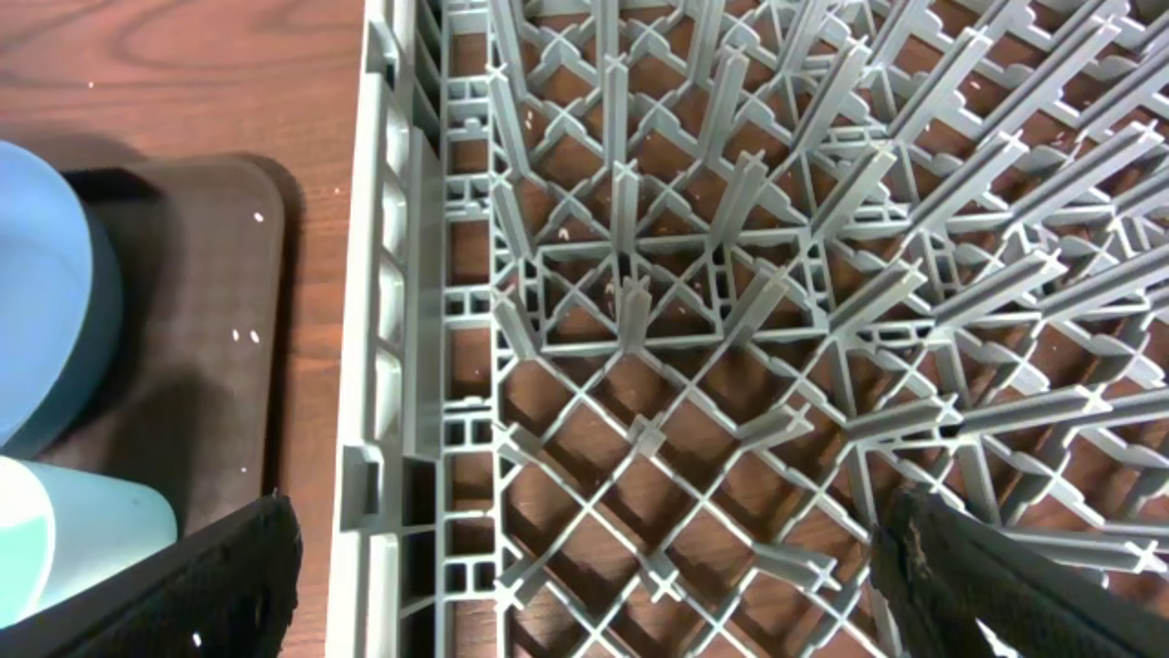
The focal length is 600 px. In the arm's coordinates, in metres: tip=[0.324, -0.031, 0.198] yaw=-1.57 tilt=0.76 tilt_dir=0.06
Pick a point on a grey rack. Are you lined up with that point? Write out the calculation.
Grey rack: pixel (731, 275)
Going straight down, the gripper lands at: (601, 533)
Gap right in the image ≈ 0.068 m
Gap up in the image ≈ 0.128 m
Image right, in the arm's axes = (cos(yaw), sin(yaw)) = (cos(-1.57), sin(-1.57)) = (0.001, -1.000)
Image up, in the arm's axes = (-sin(yaw), cos(yaw)) = (1.000, 0.001)
Move = gap right × image right + gap up × image up = 0.068 × (0.001, -1.000) + 0.128 × (1.000, 0.001) = (0.128, -0.068) m
Goal = tip + move = (0.324, -0.031) + (0.128, -0.068) = (0.452, -0.099) m
Length of the move = √(0.128² + (-0.068)²) = 0.145 m
Lined up (within 0.02 m)? 0.145 ≥ 0.02, so no
